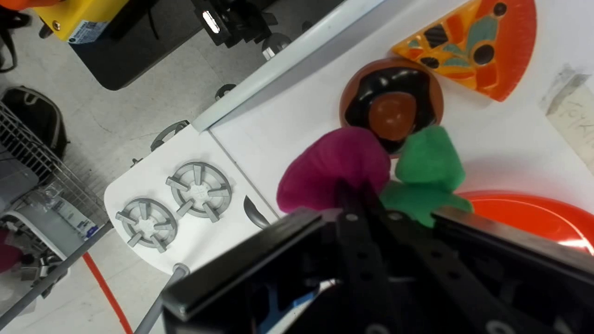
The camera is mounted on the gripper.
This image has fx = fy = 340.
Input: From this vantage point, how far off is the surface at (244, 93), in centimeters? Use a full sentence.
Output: From where the picture was taken, the surface at (244, 93) is about 18.9cm away.
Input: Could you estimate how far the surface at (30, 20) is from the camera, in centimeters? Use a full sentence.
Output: The depth of the surface at (30, 20) is 110.1cm.
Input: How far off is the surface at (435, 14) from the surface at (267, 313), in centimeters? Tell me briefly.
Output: Straight-line distance, the surface at (267, 313) to the surface at (435, 14): 18.1cm.
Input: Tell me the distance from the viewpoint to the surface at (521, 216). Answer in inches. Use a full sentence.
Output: Seen from the camera, the surface at (521, 216) lies at a depth of 9.0in.
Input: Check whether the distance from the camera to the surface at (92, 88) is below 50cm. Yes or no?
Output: no
